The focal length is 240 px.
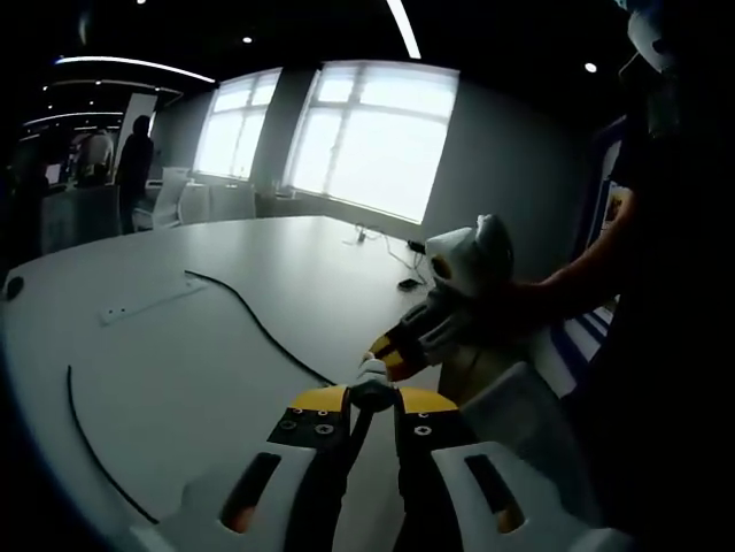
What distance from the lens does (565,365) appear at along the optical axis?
4.535 ft

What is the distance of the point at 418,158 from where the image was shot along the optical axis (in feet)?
7.36

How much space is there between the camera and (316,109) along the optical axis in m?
2.51

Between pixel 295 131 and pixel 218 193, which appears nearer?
pixel 218 193

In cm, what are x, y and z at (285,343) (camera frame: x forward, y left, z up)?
(42.7, 16.2, -12.0)

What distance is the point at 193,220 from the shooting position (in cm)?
270.5

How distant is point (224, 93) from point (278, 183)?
2815mm

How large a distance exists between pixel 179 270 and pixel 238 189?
4.779ft

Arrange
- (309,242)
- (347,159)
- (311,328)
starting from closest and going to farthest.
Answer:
(311,328) < (309,242) < (347,159)

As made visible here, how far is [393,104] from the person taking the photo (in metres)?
2.18

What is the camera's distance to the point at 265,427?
25.1cm

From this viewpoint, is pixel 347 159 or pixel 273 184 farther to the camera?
pixel 273 184

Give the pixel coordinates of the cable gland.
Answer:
(373,370)

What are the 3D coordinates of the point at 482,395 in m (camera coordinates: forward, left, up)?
(0.302, -0.163, -0.169)

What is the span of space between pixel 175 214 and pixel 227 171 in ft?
5.18

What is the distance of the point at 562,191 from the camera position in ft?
5.58

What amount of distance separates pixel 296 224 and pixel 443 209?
1.40m

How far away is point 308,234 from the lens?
4.382ft
